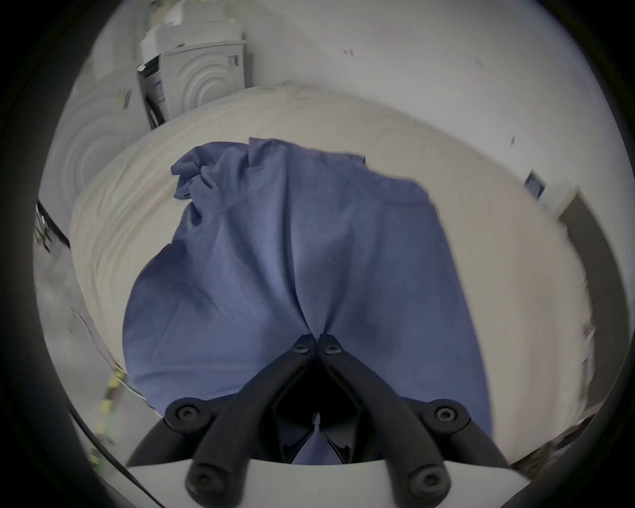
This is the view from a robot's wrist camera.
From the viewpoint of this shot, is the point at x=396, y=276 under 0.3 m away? yes
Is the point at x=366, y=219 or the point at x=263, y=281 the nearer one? point at x=263, y=281
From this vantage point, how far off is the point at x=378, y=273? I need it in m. 0.181
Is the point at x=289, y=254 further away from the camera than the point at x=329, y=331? yes
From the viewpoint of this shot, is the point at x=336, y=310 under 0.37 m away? yes
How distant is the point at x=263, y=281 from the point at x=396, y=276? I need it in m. 0.130
